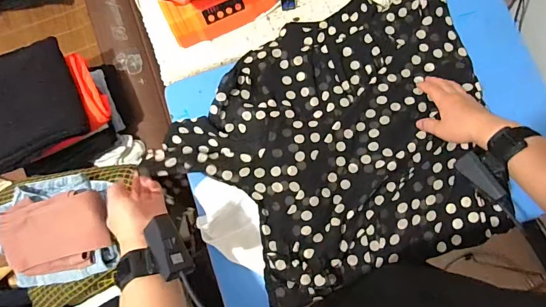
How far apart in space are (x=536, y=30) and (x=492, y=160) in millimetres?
674

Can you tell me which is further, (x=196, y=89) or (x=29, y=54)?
(x=29, y=54)

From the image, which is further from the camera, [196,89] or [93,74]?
[93,74]

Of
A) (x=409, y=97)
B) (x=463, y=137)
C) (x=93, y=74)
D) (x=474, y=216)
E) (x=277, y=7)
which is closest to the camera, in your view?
(x=463, y=137)

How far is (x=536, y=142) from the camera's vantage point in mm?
393

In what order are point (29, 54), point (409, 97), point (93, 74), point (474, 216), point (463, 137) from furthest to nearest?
point (93, 74) → point (29, 54) → point (409, 97) → point (474, 216) → point (463, 137)

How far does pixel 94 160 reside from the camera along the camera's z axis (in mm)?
975

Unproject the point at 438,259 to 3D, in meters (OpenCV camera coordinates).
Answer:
(0.626, 0.397, 1.332)

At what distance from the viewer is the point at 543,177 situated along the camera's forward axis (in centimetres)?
37.5

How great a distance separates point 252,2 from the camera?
0.631 metres

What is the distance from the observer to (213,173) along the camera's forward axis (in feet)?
1.750

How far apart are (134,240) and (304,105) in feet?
1.050

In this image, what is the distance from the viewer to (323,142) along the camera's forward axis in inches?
21.93

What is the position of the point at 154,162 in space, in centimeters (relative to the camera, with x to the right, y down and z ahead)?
(-16.9, 1.3, 54.6)

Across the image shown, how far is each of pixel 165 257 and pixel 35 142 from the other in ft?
1.959

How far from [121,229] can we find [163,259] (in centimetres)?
9.2

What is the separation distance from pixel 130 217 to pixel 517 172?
46.3 centimetres

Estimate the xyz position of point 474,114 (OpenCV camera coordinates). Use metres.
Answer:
(0.270, -0.053, 0.467)

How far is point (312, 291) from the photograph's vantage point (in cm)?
49.8

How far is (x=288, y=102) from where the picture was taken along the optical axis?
1.934 feet

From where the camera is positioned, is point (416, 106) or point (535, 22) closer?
point (416, 106)

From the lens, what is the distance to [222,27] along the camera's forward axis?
641 millimetres

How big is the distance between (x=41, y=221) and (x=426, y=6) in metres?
0.748
